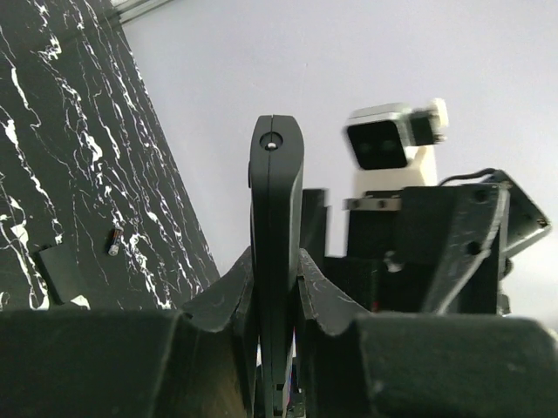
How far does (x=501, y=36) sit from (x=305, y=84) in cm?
41.1

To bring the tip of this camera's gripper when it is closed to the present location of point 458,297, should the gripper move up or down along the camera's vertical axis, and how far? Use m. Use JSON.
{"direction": "down", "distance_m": 0.030}

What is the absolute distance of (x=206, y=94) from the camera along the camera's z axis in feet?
2.512

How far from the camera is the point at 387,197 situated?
251 millimetres

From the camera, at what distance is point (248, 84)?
2.475 feet

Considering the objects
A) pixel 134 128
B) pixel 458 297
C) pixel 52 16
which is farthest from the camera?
pixel 134 128

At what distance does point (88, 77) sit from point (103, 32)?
0.155 meters

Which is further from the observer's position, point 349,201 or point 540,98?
point 540,98

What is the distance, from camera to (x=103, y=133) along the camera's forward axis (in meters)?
0.498

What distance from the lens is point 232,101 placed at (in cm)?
76.2

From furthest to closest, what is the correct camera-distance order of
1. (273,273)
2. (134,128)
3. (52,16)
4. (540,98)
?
(540,98), (134,128), (52,16), (273,273)

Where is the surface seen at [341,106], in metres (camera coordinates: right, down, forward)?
(0.133, -0.231, 0.741)

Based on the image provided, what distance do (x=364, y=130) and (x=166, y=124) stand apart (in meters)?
0.612

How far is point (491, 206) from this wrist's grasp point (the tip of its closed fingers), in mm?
122

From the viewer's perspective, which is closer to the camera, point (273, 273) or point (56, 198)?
point (273, 273)

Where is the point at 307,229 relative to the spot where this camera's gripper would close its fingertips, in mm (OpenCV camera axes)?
(21, -7, 93)

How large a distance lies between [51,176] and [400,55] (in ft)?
2.232

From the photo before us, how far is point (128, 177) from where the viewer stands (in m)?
0.525

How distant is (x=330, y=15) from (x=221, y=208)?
485 mm

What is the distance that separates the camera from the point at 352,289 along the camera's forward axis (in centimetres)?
23.7

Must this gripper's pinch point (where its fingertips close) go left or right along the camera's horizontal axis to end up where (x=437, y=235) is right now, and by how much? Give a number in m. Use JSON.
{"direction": "right", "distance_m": 0.099}

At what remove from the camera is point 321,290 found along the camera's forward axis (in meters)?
0.096

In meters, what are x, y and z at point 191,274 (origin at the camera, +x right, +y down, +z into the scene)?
(-0.161, 0.114, 0.616)

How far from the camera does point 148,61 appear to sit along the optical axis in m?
0.768

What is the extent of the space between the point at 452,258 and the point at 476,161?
655mm

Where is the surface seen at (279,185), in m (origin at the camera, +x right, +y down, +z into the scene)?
(0.000, -0.006, 0.079)

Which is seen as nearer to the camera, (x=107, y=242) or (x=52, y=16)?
(x=107, y=242)
